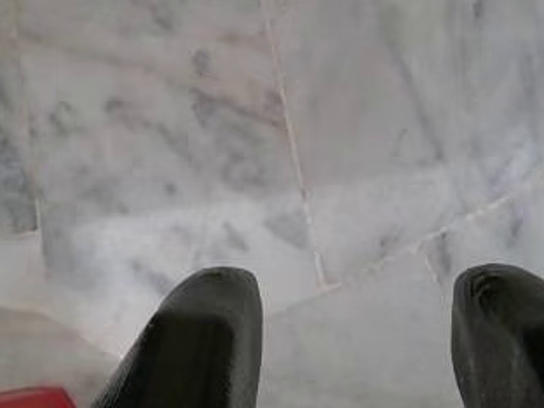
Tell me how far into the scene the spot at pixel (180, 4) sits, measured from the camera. 846 mm
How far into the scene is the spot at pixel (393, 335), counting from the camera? 680 mm
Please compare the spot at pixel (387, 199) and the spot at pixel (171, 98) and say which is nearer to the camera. the spot at pixel (387, 199)
